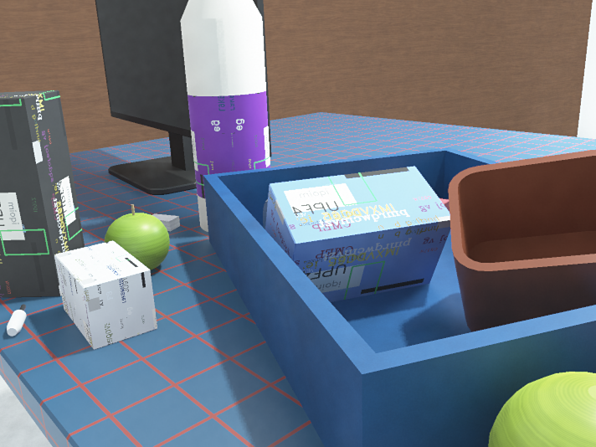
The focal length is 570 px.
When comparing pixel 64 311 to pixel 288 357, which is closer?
pixel 288 357

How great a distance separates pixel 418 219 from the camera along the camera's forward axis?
1.436 feet

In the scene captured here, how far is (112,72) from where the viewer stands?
1.075 meters

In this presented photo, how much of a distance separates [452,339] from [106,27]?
986 millimetres

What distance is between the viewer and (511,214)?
1.429 feet

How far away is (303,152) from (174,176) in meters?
0.283

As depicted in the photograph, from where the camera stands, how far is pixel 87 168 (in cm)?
101.4

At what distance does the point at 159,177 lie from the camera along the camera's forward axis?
886mm

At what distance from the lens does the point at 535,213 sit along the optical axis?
16.97 inches

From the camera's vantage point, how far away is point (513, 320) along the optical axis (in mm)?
376

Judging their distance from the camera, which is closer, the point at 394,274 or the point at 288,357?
the point at 288,357

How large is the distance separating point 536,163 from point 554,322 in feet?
0.517

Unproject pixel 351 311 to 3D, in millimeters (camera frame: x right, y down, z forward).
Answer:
(43, 70, 449)

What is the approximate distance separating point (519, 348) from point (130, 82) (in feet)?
2.962

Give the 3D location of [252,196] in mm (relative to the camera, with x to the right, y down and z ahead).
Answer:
(-49, -29, 613)

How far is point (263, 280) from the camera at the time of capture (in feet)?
1.300

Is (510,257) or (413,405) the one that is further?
(510,257)
